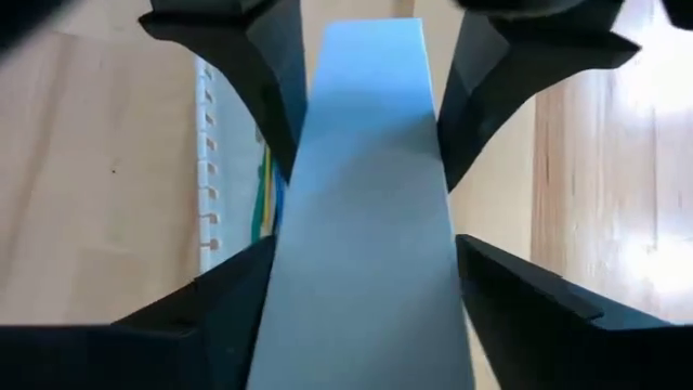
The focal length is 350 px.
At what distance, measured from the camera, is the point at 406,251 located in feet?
0.30

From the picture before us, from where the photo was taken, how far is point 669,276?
0.24 meters

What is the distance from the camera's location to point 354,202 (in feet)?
0.34

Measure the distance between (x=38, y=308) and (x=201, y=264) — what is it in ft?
0.29

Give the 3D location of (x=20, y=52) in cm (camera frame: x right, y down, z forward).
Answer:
(-18.5, -8.2, 19.8)

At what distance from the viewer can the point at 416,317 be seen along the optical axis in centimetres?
8.1

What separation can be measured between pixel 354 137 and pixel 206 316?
78 mm

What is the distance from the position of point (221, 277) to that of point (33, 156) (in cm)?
19.5

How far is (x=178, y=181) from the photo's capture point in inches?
8.00

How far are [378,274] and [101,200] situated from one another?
0.18m

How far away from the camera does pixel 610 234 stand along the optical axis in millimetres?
235

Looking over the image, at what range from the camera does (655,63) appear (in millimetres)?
251

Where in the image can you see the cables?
(262, 200)

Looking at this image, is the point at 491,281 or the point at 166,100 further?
the point at 166,100

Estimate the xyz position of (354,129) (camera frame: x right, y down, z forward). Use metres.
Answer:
(0.003, -0.023, 0.124)

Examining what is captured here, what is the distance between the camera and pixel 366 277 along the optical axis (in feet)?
0.29

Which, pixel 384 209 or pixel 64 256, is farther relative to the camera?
pixel 64 256

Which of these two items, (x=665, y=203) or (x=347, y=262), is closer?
(x=347, y=262)
